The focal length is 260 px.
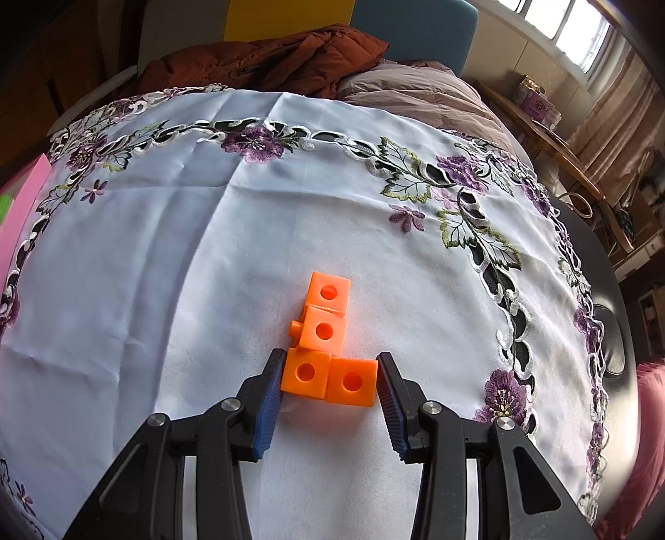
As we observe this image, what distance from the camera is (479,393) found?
0.128 meters

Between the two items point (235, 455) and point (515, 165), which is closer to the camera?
point (235, 455)

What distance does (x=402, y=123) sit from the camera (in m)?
0.251

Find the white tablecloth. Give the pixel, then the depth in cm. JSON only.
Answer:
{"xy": [166, 290], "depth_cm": 12.2}

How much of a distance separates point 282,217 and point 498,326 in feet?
0.545

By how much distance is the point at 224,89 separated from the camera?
0.273 m

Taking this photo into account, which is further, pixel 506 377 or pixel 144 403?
pixel 506 377

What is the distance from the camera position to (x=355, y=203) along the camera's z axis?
0.174 m

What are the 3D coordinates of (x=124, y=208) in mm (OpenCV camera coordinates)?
(-154, -61, 138)

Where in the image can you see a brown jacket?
(265,62)

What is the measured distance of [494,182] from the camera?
0.240 metres

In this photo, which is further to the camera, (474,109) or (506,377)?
(474,109)

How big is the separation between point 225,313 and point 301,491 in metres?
0.097

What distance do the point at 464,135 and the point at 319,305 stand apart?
0.382m

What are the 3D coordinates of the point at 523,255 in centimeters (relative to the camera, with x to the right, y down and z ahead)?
(18.1, -3.3, 18.9)

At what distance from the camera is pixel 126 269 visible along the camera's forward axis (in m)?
0.121

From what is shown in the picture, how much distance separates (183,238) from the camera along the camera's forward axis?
5.42 inches

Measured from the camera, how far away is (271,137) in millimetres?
196

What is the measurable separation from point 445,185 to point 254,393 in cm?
22.8
